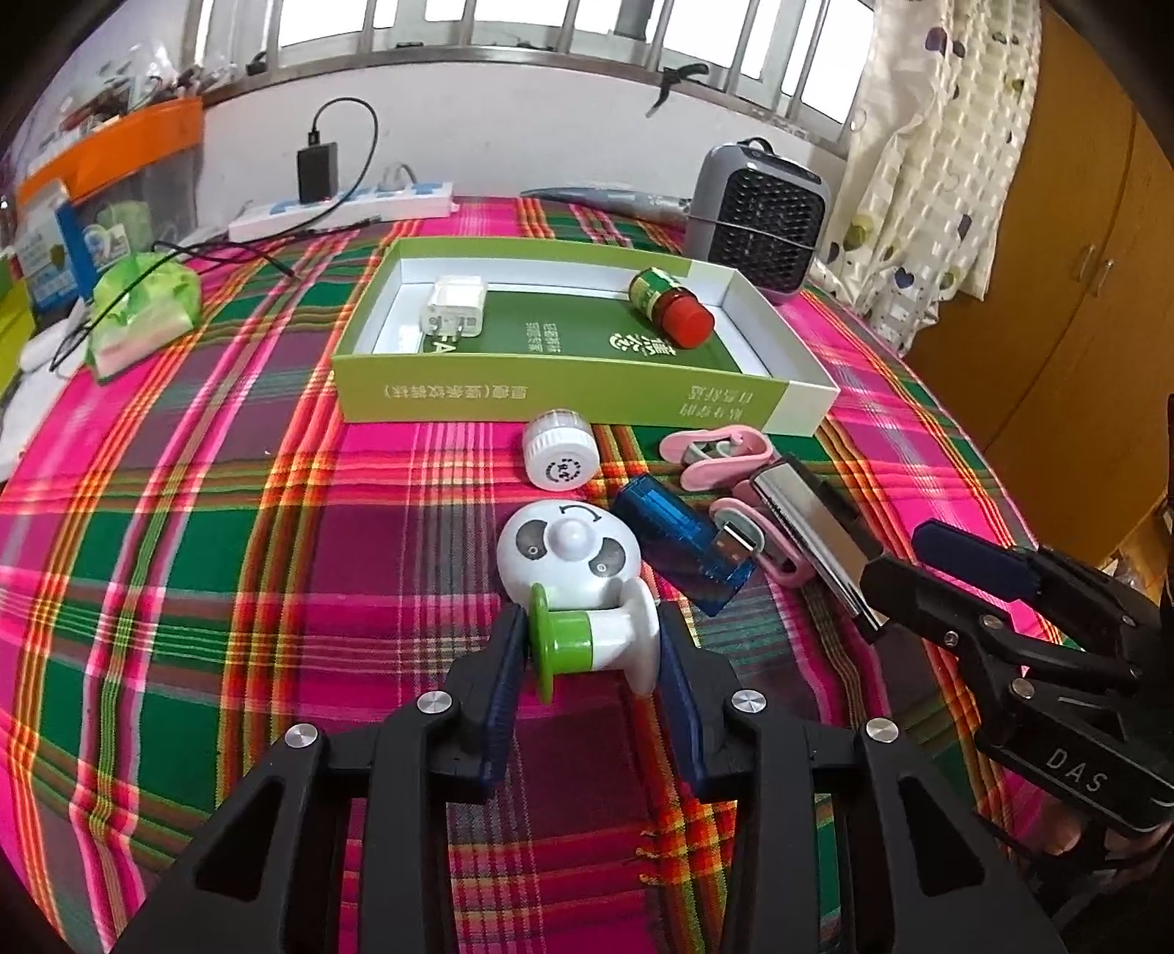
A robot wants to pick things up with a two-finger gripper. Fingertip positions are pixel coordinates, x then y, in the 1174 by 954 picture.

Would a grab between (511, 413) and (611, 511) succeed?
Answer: No

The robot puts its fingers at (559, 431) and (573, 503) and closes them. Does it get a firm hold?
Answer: Yes

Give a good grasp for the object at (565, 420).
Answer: [[477, 465], [632, 466]]

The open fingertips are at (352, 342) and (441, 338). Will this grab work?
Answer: No

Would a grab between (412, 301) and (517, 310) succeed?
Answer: Yes

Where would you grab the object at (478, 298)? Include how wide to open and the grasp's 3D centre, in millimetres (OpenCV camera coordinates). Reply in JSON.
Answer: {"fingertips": [[415, 313], [503, 318]], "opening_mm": 53, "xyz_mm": [-73, -105, 237]}

